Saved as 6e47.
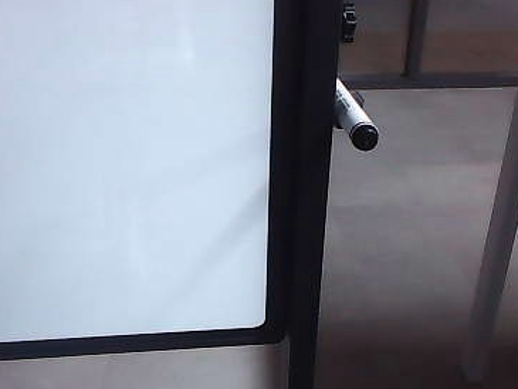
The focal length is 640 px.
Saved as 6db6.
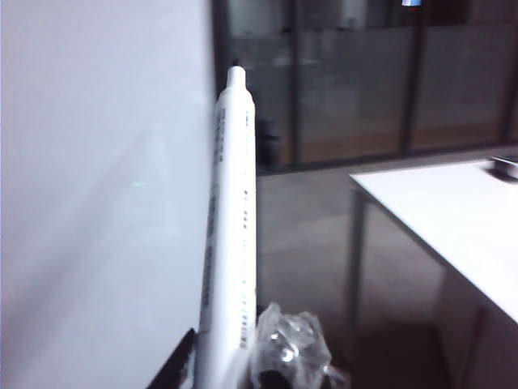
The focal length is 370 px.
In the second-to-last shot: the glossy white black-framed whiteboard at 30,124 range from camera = 40.2 centimeters
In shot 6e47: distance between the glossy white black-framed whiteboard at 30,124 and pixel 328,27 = 18.9 centimeters
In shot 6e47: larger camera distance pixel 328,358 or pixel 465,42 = pixel 465,42
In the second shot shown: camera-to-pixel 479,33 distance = 303.2 centimeters
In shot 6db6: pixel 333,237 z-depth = 230.1 centimeters
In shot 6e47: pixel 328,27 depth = 38.1 centimeters
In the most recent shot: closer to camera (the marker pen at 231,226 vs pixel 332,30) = the marker pen at 231,226
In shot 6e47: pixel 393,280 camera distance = 182.6 centimeters
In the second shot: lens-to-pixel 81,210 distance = 32.3 centimeters
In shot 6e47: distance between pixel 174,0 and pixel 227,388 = 124.0 centimeters
